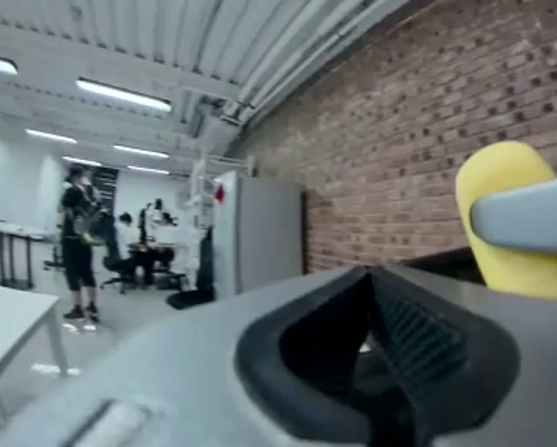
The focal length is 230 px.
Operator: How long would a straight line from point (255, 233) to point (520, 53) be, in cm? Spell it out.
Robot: One hundred sixty-five centimetres
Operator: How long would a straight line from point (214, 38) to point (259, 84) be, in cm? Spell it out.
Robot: Sixty centimetres
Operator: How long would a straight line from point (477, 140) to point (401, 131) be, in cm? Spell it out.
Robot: Thirty-nine centimetres
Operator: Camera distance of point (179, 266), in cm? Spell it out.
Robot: Four hundred thirty-five centimetres
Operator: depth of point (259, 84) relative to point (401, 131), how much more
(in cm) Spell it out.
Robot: One hundred five centimetres
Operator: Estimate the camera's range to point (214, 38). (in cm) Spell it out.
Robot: One hundred seventy-one centimetres
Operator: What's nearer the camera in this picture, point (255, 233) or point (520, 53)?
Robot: Point (520, 53)
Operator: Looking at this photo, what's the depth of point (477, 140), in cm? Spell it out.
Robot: Sixty-two centimetres
